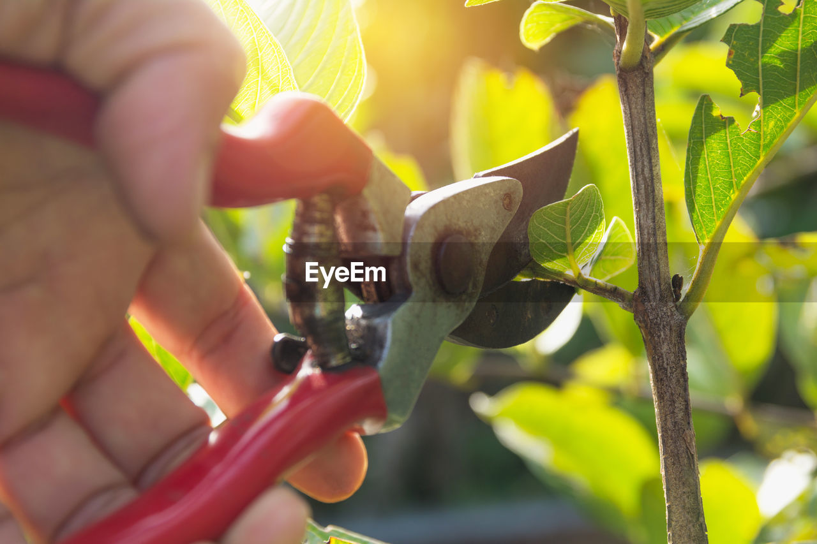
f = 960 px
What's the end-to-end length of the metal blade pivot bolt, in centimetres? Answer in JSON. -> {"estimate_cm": 1.3}
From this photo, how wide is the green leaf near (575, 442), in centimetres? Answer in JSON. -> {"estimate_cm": 3.2}
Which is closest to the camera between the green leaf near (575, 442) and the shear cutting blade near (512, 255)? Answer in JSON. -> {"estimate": "shear cutting blade"}
